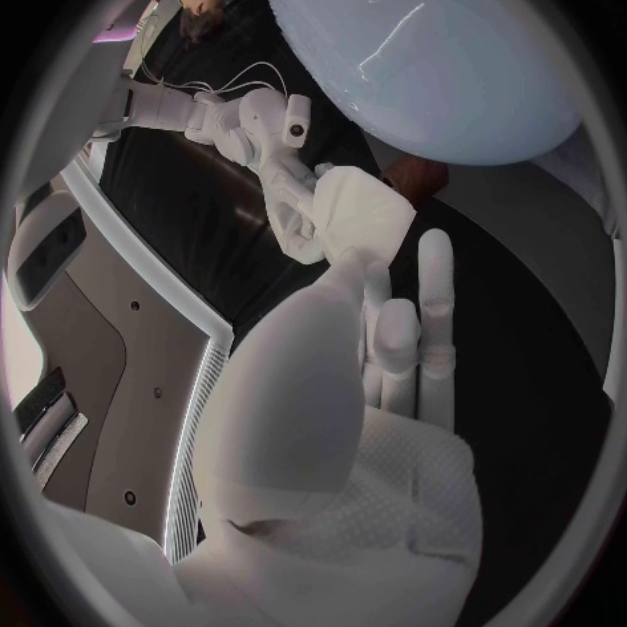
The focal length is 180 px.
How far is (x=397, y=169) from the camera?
0.268m

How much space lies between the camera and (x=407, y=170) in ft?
0.853

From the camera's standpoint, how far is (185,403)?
1.039 m

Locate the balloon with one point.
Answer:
(435, 61)

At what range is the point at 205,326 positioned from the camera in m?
1.402

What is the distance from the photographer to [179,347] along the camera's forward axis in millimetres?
1169

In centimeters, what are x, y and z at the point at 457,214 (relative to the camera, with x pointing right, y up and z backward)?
(28.2, 15.6, -26.5)

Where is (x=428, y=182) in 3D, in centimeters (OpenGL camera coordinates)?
(20.9, 19.2, -25.6)

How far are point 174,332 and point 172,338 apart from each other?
0.148 feet

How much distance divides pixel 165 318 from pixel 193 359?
358mm

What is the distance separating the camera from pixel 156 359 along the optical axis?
991mm

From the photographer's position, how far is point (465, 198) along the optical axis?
0.762 feet

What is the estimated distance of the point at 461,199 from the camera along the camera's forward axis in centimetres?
24.3

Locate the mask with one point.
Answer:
(358,213)
